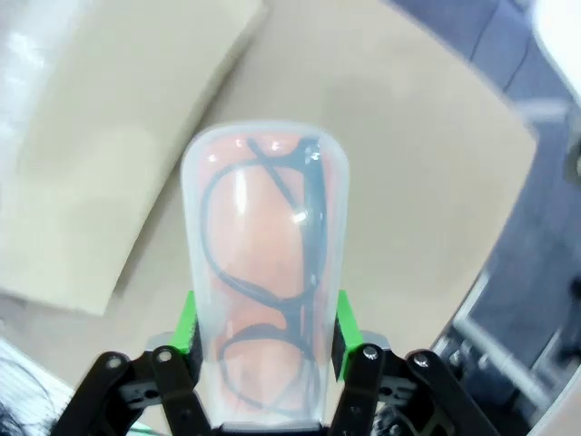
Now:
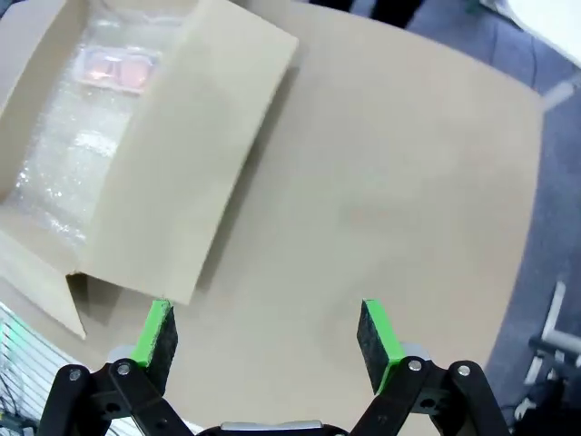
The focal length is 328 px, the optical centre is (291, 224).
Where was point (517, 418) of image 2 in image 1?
hidden
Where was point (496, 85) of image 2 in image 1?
[492, 128]
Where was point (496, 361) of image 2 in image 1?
hidden
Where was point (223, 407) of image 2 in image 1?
hidden
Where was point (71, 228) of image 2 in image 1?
out of view
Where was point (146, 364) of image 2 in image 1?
on the gripper
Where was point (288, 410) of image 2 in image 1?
hidden
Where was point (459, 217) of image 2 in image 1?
[402, 270]
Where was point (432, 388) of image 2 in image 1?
on the gripper
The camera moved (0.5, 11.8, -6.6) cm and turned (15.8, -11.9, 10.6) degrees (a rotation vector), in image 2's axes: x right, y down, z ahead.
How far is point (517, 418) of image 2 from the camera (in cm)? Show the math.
Match in image 1: hidden, so can't triangulate
Depth ≈ 106.8 cm
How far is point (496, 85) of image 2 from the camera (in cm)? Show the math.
Match in image 1: (492, 128)
Lens distortion: too large to triangulate
Depth ≈ 36.9 cm
